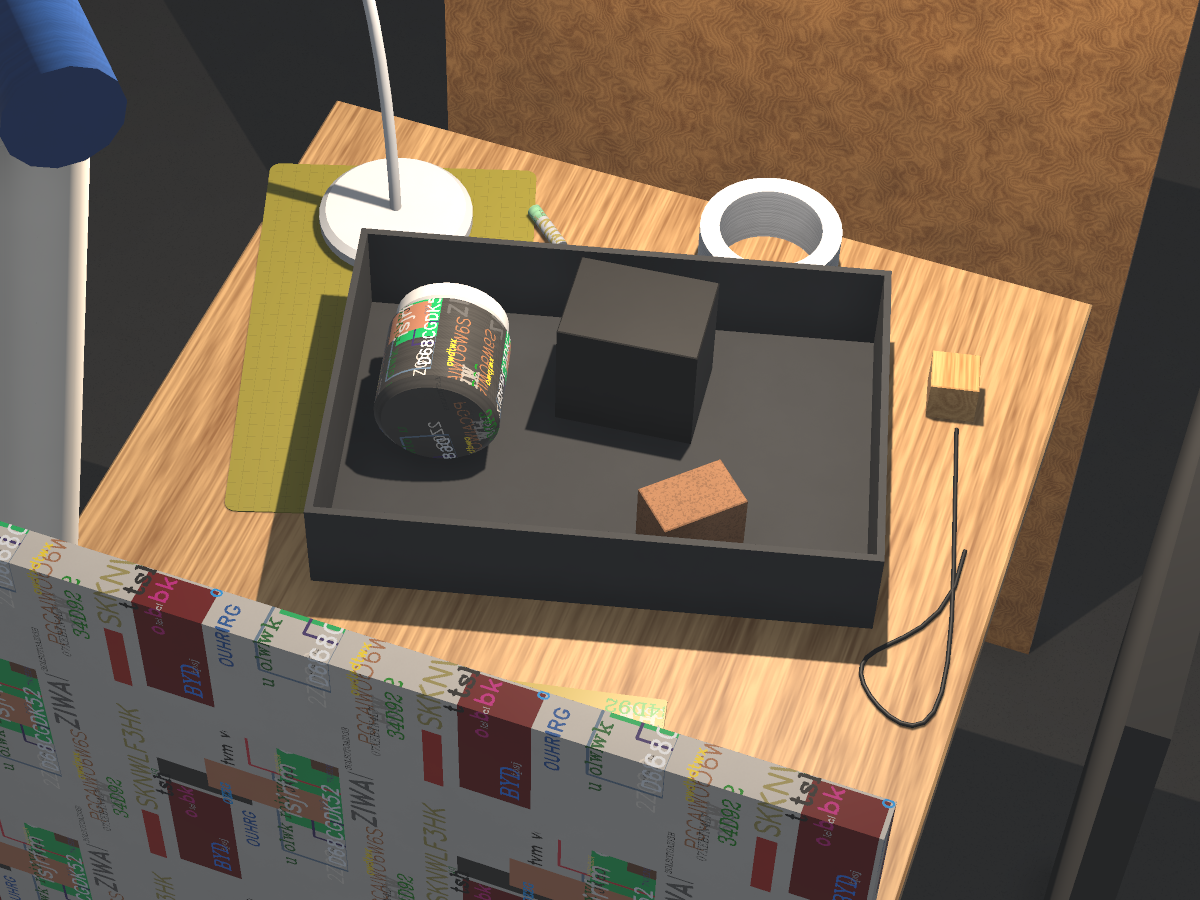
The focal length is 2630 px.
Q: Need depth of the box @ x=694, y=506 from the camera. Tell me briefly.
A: The distance from the camera to the box @ x=694, y=506 is 1.76 m.
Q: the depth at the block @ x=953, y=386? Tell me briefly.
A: In camera coordinates, the block @ x=953, y=386 has a depth of 1.86 m.
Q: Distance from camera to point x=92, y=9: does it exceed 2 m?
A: yes
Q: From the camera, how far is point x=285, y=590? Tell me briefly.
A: Point x=285, y=590 has a depth from the camera of 1.78 m.
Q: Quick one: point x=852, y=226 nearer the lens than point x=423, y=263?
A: no
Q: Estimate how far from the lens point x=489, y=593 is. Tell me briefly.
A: In this image, the depth of point x=489, y=593 is roughly 1.77 m.
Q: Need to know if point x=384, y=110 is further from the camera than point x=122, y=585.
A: yes
